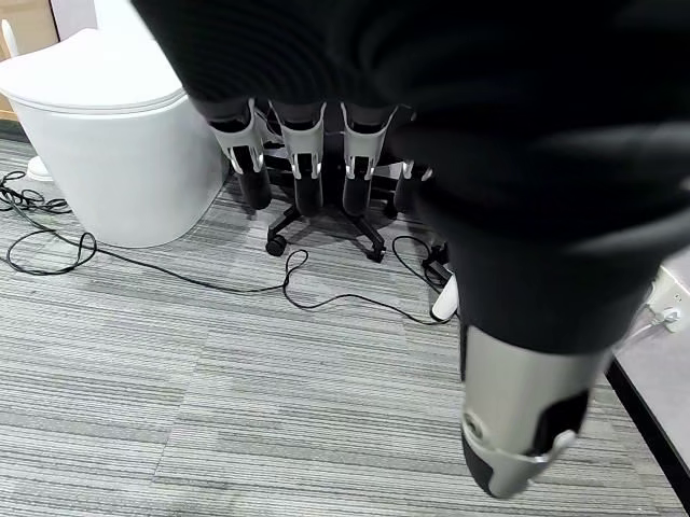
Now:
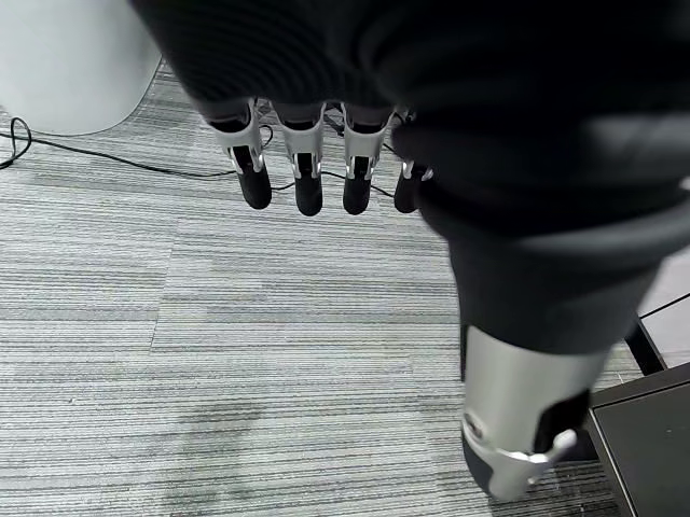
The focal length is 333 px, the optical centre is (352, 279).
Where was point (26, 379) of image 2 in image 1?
[23, 499]
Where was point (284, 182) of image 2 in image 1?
[314, 301]
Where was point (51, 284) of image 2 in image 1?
[74, 393]
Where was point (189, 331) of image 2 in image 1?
[196, 460]
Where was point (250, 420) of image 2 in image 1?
out of view
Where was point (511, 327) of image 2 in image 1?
on the gripper
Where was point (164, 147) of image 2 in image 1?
[210, 262]
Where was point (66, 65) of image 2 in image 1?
[142, 194]
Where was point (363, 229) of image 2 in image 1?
[388, 354]
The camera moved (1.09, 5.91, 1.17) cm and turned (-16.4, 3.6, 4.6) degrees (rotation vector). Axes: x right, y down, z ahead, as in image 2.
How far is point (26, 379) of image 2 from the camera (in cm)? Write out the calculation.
Match in image 1: (23, 499)
Lens distortion: too large to triangulate
Depth by eye: about 47.8 cm
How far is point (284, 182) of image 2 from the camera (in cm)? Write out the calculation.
Match in image 1: (314, 301)
Lens distortion: small
Without the rotation = (314, 301) rotated by (16.4, -3.6, -4.6) degrees = (289, 208)
Parallax in y = 208 - 182 = 26 px
Pixels from centre = 208 - 279 = -71 px
Depth = (focal length * move down - pixels from centre * move ahead) / parallax = (333 * 5.91 - (-71) * 1.17) / 26 = (1968.03 - (-83.07)) / 26 = 2051.1 / 26 = 78.9 cm
